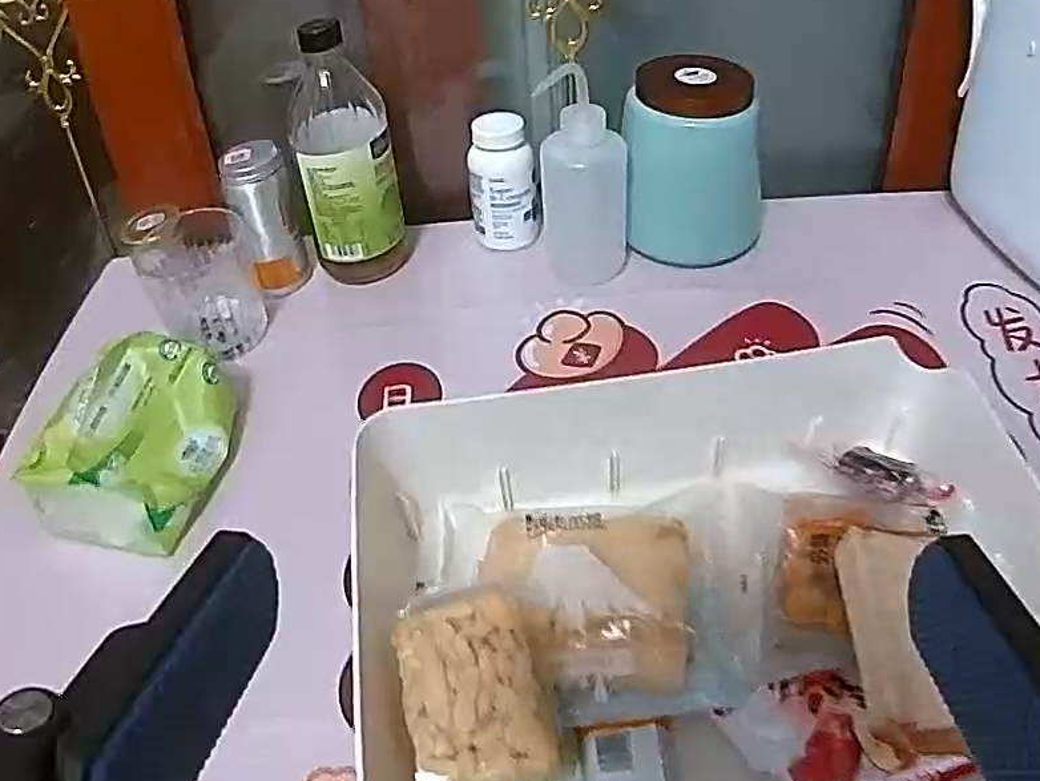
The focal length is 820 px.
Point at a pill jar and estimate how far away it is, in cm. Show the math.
Position in the image: (504, 182)
Edges: (494, 110), (510, 250)
Apparent size = √((510 - 494)² + (250 - 110)²) = 141 px
True size ≈ 10.7 cm
Depth = focal length × true size / apparent size = 820 × 10.7 / 141 = 62.2 cm
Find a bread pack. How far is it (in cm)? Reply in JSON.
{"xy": [604, 582], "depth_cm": 36.3}
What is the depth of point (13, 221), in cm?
66.3
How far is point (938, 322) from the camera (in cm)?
55.7
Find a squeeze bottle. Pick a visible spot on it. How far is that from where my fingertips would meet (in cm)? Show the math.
Where the fingertips would meet: pixel (582, 532), depth ≈ 13.1 cm
Squeeze bottle: pixel (584, 189), depth ≈ 55.6 cm
Ahead = object depth - fingertip depth = 55.6 - 13.1 = 42.5 cm
Right of the fingertips ≈ 0.1 cm
Down from the fingertips ≈ -12.3 cm
Total distance = √(ahead² + right² + down²) = √(42.5² + 0.1² + (-12.3)²) = 44.2 cm
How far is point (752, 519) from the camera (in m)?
0.421
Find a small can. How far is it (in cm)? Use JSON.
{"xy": [265, 216], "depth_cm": 55.7}
